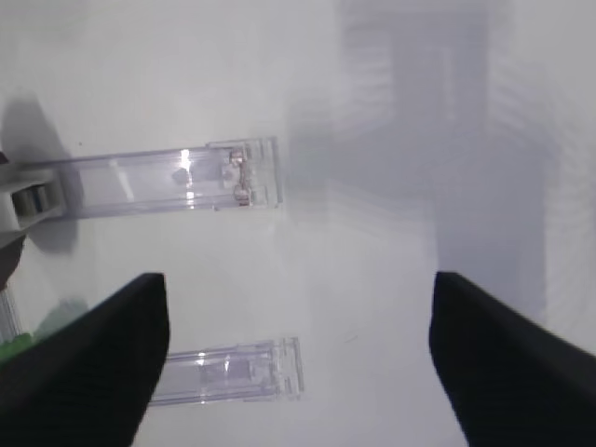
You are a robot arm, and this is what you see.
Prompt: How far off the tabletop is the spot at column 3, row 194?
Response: 4.2 cm

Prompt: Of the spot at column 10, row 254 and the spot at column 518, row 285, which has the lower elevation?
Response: the spot at column 518, row 285

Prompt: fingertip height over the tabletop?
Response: 13.6 cm

